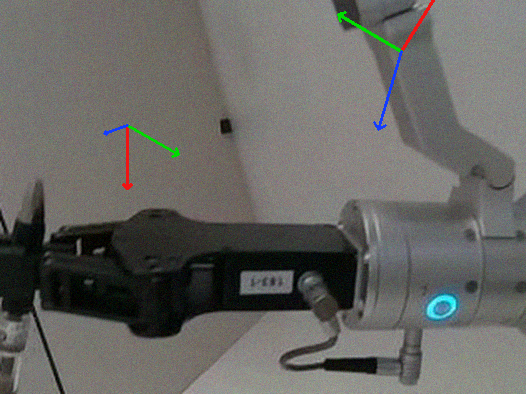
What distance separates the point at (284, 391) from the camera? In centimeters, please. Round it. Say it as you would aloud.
Sixty-four centimetres.

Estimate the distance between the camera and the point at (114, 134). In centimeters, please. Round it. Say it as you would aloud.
Sixty-six centimetres.

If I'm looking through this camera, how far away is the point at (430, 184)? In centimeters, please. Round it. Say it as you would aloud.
Seventy-nine centimetres.

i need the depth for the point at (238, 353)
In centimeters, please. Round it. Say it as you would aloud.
Seventy-seven centimetres.

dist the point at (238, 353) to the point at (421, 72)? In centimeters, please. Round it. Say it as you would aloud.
Fifty-seven centimetres.

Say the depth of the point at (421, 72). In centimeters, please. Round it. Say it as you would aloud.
Twenty-six centimetres.

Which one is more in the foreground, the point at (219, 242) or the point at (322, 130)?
The point at (219, 242).

